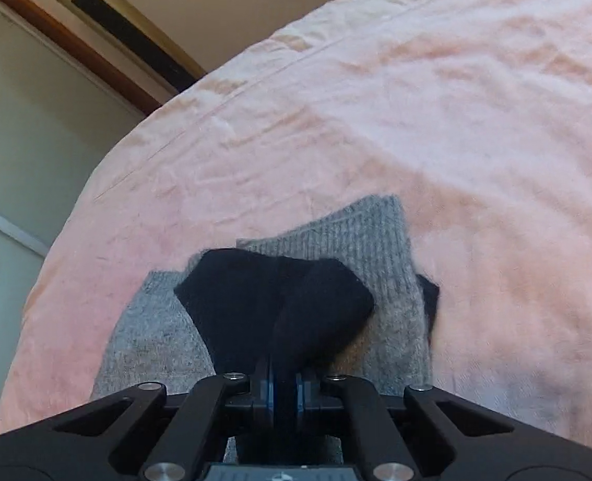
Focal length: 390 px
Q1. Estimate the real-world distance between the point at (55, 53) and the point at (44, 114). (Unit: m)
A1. 0.303

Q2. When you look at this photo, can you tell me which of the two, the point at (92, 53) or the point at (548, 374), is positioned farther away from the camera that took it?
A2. point at (92, 53)

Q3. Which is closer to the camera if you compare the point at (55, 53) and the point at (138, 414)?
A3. point at (138, 414)

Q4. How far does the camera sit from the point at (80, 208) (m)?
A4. 0.647

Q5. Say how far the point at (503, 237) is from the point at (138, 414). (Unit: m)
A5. 0.154

